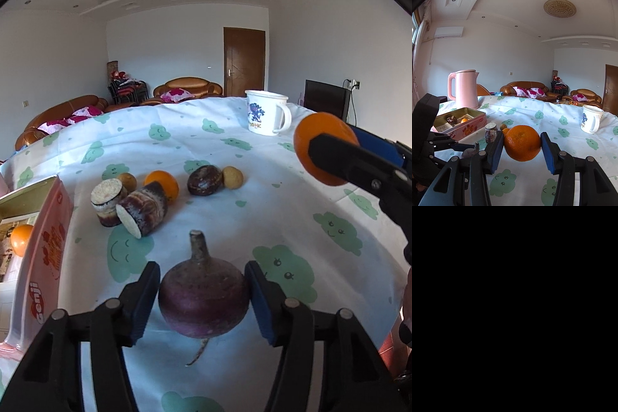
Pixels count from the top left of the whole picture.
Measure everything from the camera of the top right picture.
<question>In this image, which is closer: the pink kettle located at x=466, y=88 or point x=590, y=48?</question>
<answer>The pink kettle located at x=466, y=88.</answer>
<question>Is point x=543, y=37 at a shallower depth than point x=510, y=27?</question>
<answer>No.</answer>
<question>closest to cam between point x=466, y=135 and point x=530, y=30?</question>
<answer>Point x=466, y=135.</answer>
